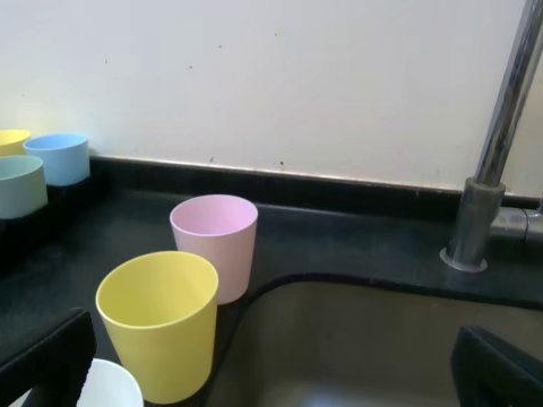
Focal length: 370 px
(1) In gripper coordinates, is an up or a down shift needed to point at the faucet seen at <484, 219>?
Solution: down
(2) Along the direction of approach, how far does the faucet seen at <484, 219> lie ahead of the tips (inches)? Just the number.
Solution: 10.1
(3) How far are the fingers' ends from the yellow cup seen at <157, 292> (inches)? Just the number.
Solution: 7.8
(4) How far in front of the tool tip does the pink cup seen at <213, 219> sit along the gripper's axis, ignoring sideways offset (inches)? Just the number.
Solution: 9.3
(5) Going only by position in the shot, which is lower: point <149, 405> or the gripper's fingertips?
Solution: point <149, 405>
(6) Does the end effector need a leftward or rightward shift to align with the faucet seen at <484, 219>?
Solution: right
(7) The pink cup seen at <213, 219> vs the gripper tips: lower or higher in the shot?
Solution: higher
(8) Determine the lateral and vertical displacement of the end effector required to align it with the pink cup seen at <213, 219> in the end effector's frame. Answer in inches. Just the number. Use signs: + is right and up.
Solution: (-2.5, -4.2)
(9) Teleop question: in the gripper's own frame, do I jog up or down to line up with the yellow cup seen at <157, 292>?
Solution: down
